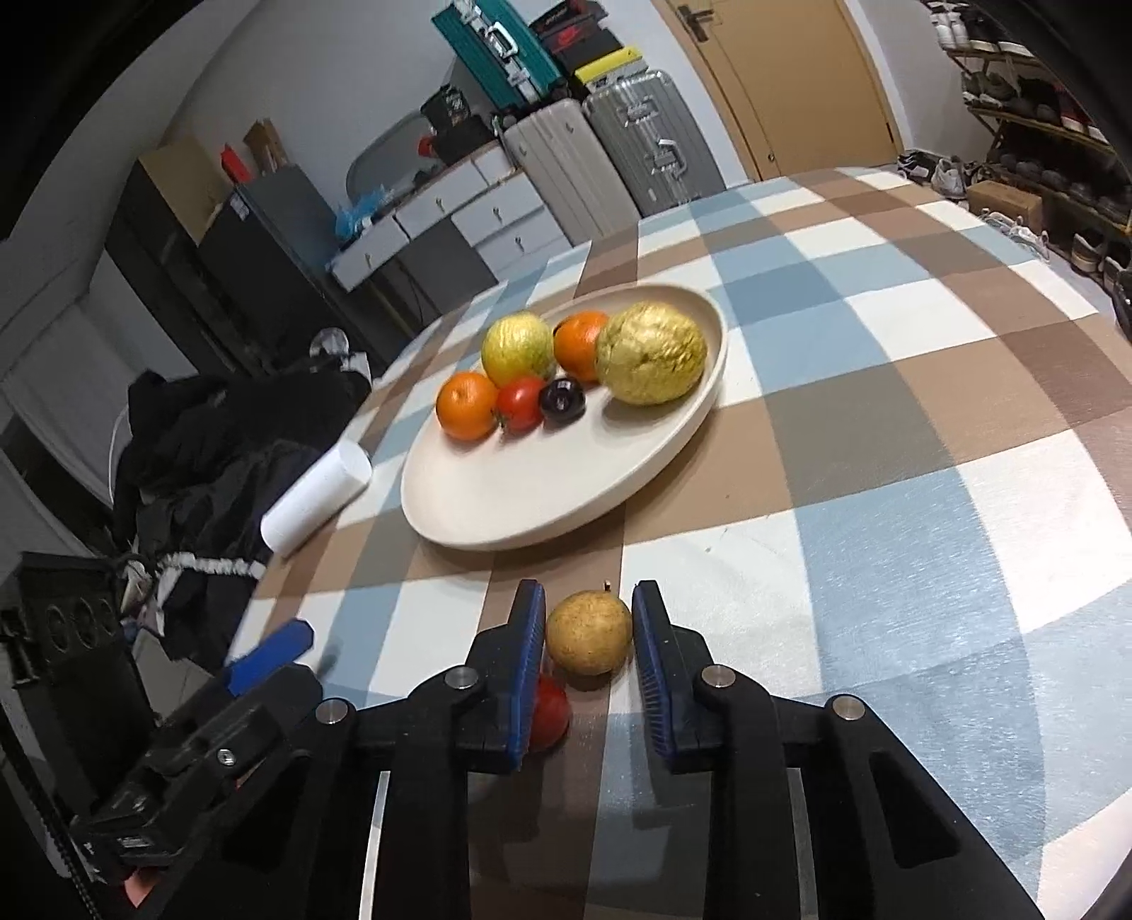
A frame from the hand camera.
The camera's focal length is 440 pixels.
**Question:** How wide is the small dark purple round fruit where the fingers would close on it in cm?
**Answer:** 2.7

**Question:** What's the range from the camera to the plate in cm?
**Answer:** 24.5

**Question:** How far away from the viewer does the red tomato at 516,404 sit in cm?
**Answer:** 26.0

**Question:** Kindly provide the distance between the red tomato at 516,404 and the plate at 504,490. (Unit: cm)
**Answer:** 5.4

